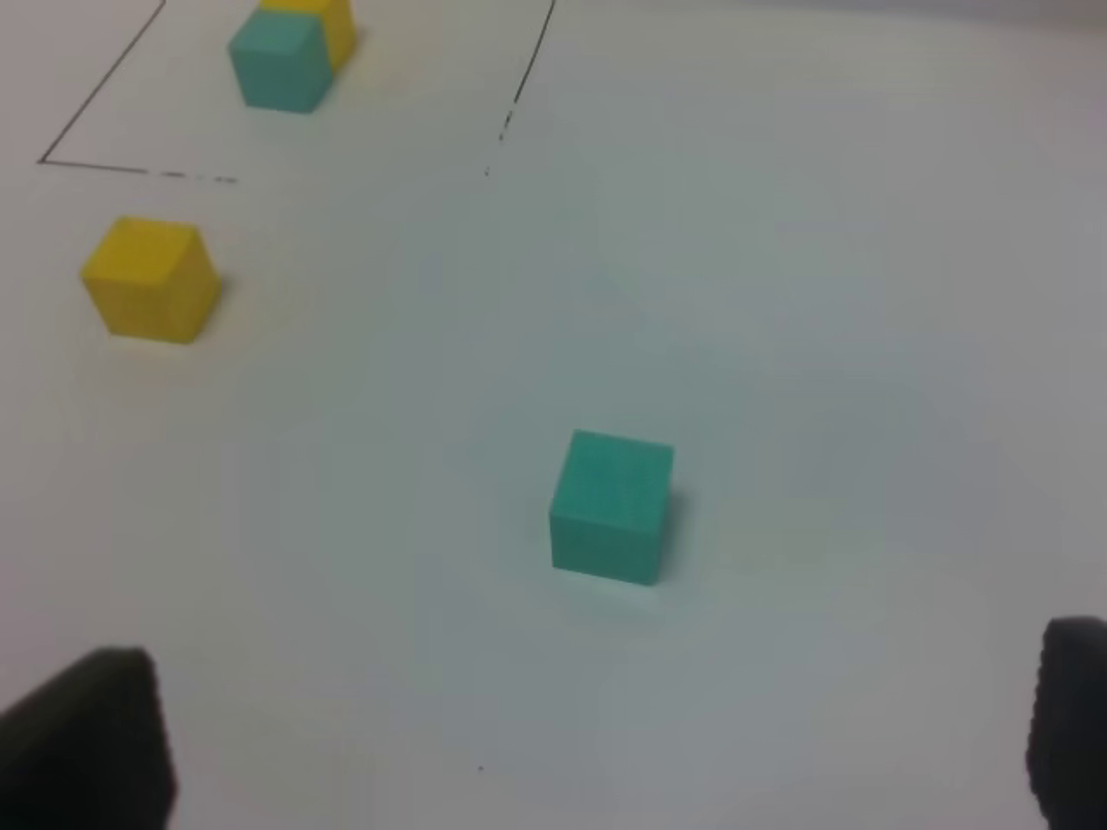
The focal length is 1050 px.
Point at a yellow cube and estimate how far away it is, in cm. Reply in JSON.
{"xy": [151, 280], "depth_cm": 47.9}
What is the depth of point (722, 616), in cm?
40.7
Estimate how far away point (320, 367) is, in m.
0.496
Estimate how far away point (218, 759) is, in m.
0.376
